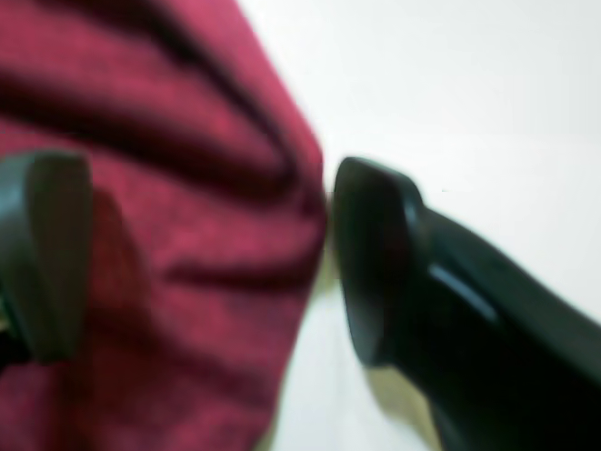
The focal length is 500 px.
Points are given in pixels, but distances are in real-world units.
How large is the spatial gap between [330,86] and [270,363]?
69mm

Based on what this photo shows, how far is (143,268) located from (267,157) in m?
0.036

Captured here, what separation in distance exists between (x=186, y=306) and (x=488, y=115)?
0.299 feet

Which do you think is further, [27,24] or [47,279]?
[27,24]

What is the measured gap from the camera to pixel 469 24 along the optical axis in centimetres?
14.0

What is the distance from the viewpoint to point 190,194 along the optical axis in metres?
0.109

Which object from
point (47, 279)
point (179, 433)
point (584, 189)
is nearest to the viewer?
point (47, 279)

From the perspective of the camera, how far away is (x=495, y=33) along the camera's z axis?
0.142 meters

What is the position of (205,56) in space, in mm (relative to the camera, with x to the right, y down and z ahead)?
(-21, -37, 109)

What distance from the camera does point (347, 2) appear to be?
0.133 meters

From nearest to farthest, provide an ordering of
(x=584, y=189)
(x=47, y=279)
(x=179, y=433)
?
(x=47, y=279), (x=179, y=433), (x=584, y=189)

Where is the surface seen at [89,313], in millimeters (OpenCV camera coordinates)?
(-46, 19, 102)

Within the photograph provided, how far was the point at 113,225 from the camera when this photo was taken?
105 mm

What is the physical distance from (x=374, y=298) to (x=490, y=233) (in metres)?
0.056

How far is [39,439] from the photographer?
9.7 centimetres

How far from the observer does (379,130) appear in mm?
131

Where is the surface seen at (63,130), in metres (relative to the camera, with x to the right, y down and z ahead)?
(-0.054, -0.022, 0.106)

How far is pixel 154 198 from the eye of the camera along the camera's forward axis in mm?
107

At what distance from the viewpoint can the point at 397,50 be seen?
135 millimetres

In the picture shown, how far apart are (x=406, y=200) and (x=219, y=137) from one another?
0.044 meters

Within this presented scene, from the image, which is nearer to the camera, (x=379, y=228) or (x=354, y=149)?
(x=379, y=228)

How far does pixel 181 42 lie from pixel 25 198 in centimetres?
5.6

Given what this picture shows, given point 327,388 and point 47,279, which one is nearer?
point 47,279
